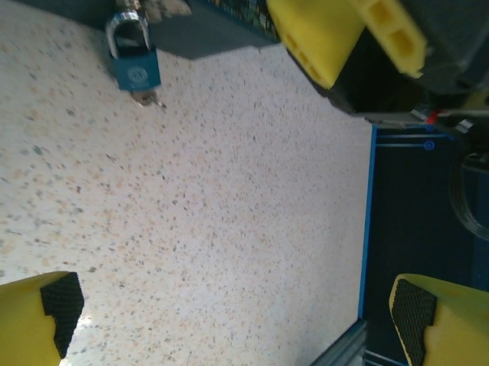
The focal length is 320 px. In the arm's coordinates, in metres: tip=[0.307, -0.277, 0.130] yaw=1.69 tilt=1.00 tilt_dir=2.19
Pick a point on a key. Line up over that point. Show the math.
Key: pixel (150, 101)
Going straight down, the gripper lands at: (54, 230)
Error right in the picture: about 0.060 m
Error up in the picture: about 0.074 m
Picture right, in the arm's axes = (cos(yaw), sin(yaw)) = (cos(1.69), sin(1.69)) = (-0.119, 0.993)
Picture up, in the arm's axes = (-sin(yaw), cos(yaw)) = (-0.993, -0.119)
Move = error right * picture right + error up * picture up = 0.060 * (-0.119, 0.993) + 0.074 * (-0.993, -0.119) = (-0.081, 0.051) m
Target = tip + move = (0.307, -0.277) + (-0.081, 0.051) = (0.226, -0.226) m
Distance to move = sqrt((-0.081)^2 + 0.051^2) = 0.096 m
Lined up before the move (within 0.02 m)? 0.096 >= 0.02, so no
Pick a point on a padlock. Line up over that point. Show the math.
Padlock: pixel (136, 59)
Going straight down, the gripper lands at: (54, 230)
Error right in the picture: about 0.029 m
Error up in the picture: about 0.088 m
Picture right, in the arm's axes = (cos(yaw), sin(yaw)) = (cos(1.69), sin(1.69)) = (-0.119, 0.993)
Picture up, in the arm's axes = (-sin(yaw), cos(yaw)) = (-0.993, -0.119)
Move = error right * picture right + error up * picture up = 0.029 * (-0.119, 0.993) + 0.088 * (-0.993, -0.119) = (-0.091, 0.018) m
Target = tip + move = (0.307, -0.277) + (-0.091, 0.018) = (0.216, -0.259) m
Distance to move = sqrt((-0.091)^2 + 0.018^2) = 0.093 m
Lined up before the move (within 0.02 m)? 0.093 >= 0.02, so no
